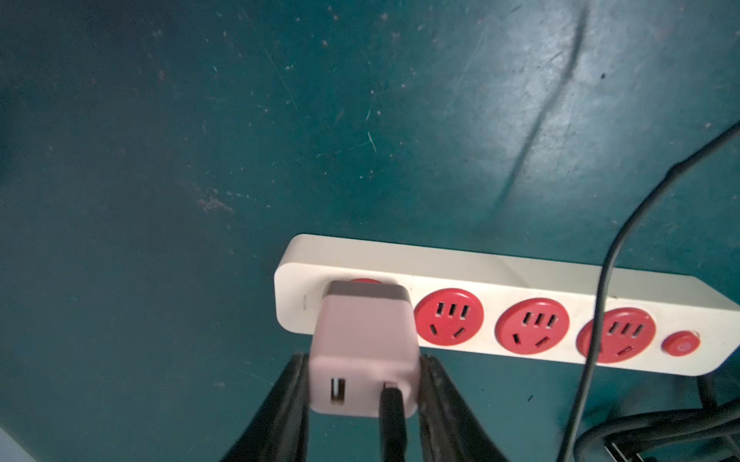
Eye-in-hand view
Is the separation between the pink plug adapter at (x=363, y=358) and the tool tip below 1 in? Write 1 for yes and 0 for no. 1
